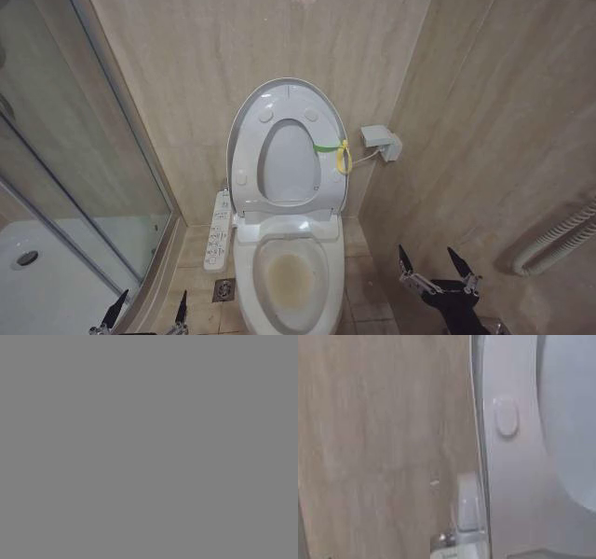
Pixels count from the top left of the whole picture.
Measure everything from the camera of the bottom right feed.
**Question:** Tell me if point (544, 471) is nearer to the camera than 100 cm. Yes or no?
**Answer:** yes

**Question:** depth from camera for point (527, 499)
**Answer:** Approximately 54.1 cm.

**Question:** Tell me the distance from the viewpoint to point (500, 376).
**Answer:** It's about 55.5 cm away.

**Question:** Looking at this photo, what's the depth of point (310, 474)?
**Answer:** Its depth is about 86.5 cm.

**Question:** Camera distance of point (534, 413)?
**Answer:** That's 54.5 cm.

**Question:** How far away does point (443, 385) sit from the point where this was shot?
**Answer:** Somewhere near 87.1 cm.

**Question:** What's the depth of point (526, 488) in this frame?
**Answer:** Roughly 54.0 cm.

